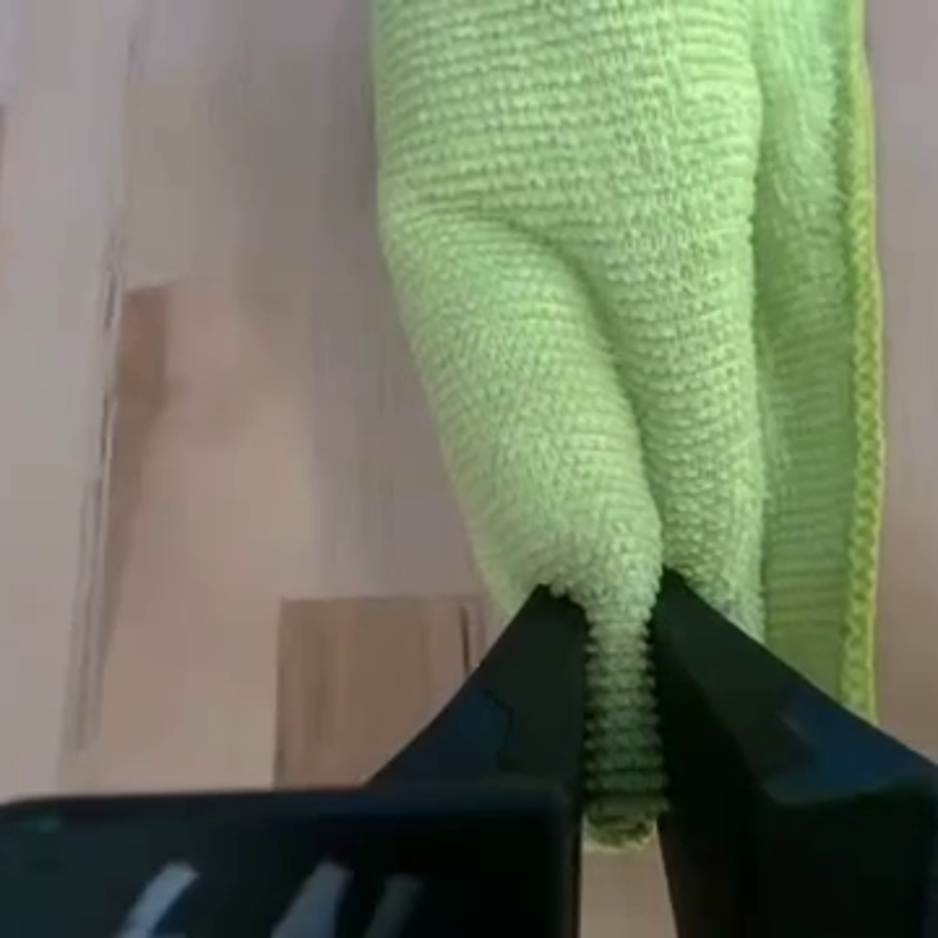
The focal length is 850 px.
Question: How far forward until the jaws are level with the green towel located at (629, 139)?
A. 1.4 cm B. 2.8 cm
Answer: A. 1.4 cm

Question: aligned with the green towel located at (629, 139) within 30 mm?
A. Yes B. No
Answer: B. No

